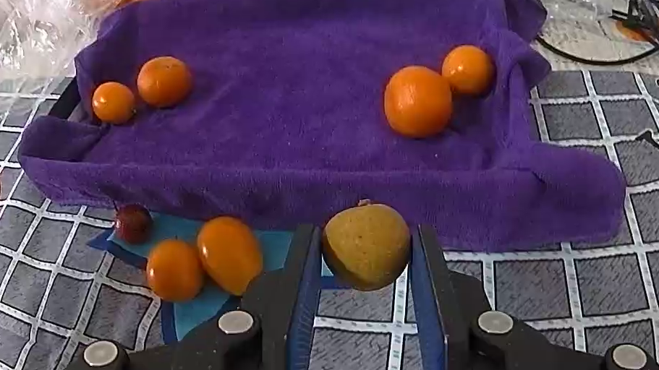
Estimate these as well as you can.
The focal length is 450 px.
Prompt: If the aim is to nudge the small dark red fruit @ [133, 223] so it ends up nearer the small yellowish fruit @ [365, 246], should the gripper contact the small dark red fruit @ [133, 223] on its right or left side from the camera's perspective?
Response: left

Prompt: If a scanner read the photo column by column starting from the right, which would it reach first: the small yellowish fruit @ [365, 246] or the small dark red fruit @ [133, 223]?
Response: the small yellowish fruit

Prompt: Suppose someone stood far beyond both objects, looking straight back toward the camera. Which would be nearer to them, the small dark red fruit @ [133, 223] or the small yellowish fruit @ [365, 246]?
Response: the small dark red fruit

